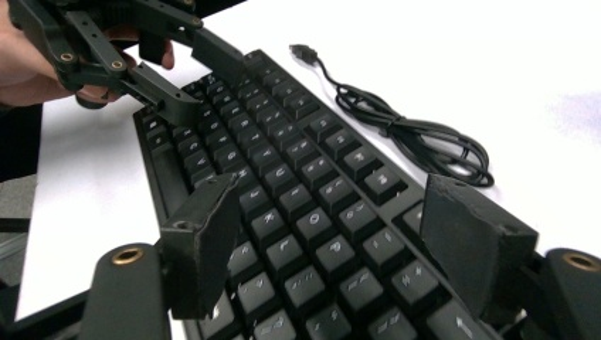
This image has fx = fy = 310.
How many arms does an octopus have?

An octopus has eight arms.

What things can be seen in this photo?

A black keyboard, a bundled cable, grippers, a hand and a white table

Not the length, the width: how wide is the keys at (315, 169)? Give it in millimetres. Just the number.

16

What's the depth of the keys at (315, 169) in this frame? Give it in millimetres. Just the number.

170

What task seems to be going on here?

Handling a keyboard with grippers

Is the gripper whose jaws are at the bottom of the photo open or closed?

It is open, with a wide gap between its jaws.

